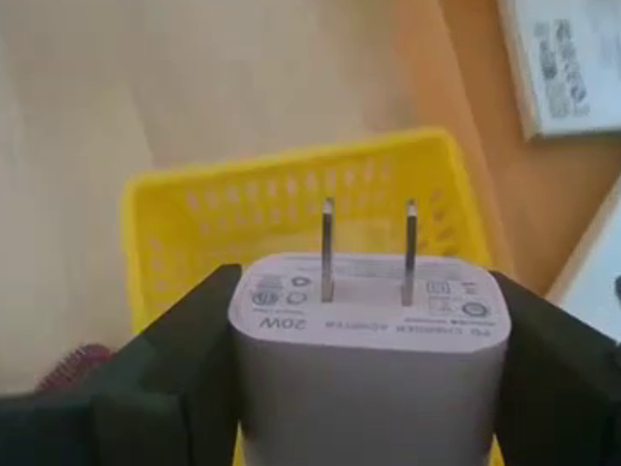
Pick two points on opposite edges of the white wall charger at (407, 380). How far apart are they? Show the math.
Actual size ≈ 3.8 cm
Endpoints: (240, 380), (500, 380)
Size in pixels = 500 - 240 = 260 px
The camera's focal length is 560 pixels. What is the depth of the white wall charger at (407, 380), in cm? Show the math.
Depth = focal length × actual size / size in pixels = 560 × 3.8 / 260 = 8.2 cm
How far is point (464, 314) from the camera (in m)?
0.083
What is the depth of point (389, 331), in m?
0.081
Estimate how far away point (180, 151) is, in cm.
24.3
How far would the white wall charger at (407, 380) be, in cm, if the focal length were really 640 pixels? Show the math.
Depth = focal length × actual size / size in pixels = 640 × 3.8 / 260 = 9.4 cm
